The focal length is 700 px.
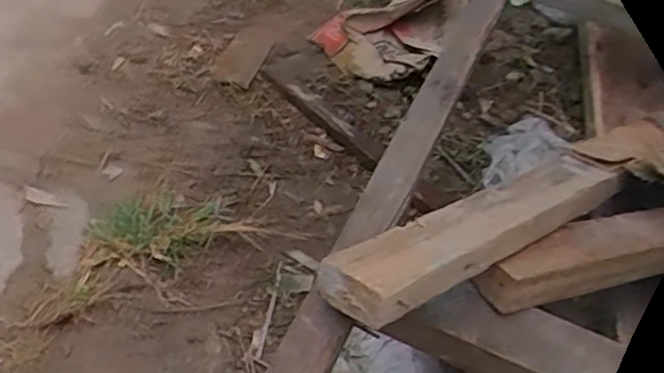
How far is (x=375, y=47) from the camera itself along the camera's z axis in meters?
1.17

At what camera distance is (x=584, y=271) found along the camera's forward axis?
62.1 cm

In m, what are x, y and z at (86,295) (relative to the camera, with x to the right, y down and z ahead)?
(-0.270, 0.120, 0.776)

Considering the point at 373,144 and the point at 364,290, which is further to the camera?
the point at 373,144

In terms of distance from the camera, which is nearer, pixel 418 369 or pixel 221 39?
pixel 418 369

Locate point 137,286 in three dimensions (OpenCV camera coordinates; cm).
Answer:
(-22.0, 11.2, 79.4)

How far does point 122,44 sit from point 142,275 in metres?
0.45

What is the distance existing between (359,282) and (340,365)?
0.32 metres

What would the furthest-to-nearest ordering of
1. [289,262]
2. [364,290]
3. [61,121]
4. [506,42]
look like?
1. [506,42]
2. [61,121]
3. [289,262]
4. [364,290]

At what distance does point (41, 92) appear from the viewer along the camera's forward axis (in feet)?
3.28

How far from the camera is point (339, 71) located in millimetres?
1114

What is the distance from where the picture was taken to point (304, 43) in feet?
3.82

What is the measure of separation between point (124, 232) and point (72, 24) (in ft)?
1.48

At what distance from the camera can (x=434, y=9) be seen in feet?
3.85

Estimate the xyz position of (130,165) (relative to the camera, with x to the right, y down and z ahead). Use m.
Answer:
(-0.269, -0.028, 0.937)

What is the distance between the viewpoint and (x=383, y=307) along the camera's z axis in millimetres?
458

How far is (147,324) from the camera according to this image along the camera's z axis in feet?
2.52

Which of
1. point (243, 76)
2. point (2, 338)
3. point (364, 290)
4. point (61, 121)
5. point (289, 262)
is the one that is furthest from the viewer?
point (243, 76)

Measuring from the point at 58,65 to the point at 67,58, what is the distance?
0.02 metres

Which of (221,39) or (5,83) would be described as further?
(221,39)

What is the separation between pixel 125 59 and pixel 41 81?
0.421ft

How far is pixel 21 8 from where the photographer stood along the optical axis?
111.8 centimetres

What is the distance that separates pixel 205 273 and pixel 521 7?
795mm
